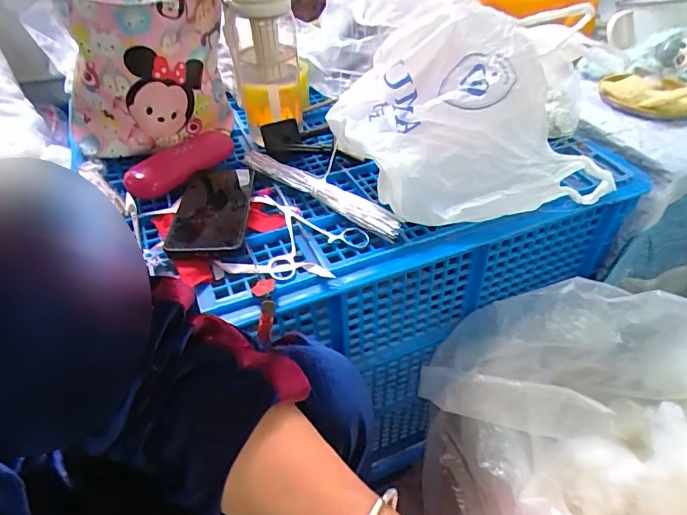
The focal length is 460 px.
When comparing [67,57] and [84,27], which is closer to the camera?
[84,27]

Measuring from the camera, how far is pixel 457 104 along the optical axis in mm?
471

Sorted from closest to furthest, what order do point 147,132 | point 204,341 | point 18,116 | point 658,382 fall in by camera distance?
point 204,341
point 658,382
point 147,132
point 18,116

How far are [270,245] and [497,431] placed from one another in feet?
1.046

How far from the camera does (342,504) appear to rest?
0.241 metres

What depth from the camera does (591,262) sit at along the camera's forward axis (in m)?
0.632

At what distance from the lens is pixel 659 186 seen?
57.8cm

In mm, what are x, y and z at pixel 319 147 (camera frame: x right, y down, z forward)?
(-33, -152, 634)

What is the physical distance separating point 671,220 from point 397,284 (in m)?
0.392

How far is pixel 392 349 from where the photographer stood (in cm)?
56.5

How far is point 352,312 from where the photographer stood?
496mm

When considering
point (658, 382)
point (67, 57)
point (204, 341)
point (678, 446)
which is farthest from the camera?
point (67, 57)

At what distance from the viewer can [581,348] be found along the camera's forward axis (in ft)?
1.580

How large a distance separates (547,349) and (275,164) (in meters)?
0.386

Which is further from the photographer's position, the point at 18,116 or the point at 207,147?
the point at 18,116

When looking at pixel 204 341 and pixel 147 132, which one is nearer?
pixel 204 341

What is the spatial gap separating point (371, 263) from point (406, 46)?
24.6 centimetres

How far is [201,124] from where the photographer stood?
606 mm

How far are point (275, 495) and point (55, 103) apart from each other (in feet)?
3.295

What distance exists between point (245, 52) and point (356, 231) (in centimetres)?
31.3

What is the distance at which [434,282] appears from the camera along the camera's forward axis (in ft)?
1.705

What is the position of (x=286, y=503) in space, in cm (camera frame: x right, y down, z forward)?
(-3.1, 13.3, 24.9)

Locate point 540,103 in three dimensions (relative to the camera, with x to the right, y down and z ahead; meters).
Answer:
(0.198, -0.155, 0.460)
